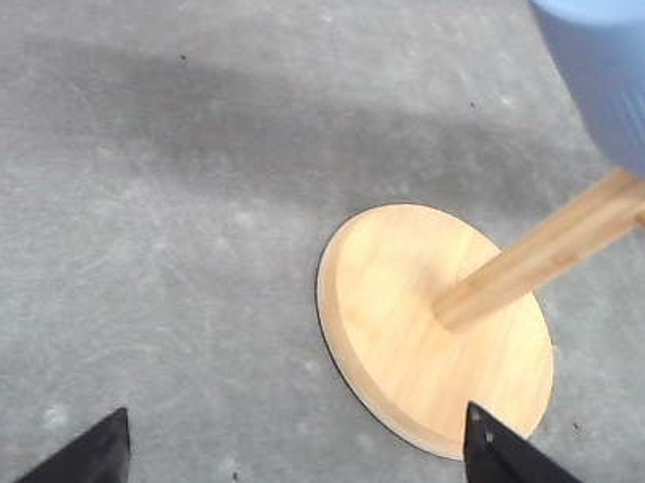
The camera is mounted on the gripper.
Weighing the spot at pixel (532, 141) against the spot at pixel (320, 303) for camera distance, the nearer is the spot at pixel (320, 303).
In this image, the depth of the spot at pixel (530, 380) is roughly 413 millimeters.
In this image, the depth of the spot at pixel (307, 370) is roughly 361 millimeters.
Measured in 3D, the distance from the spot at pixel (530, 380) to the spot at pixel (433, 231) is 102 millimeters.
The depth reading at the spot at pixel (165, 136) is 395 millimeters.
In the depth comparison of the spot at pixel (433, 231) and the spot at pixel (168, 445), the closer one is the spot at pixel (168, 445).
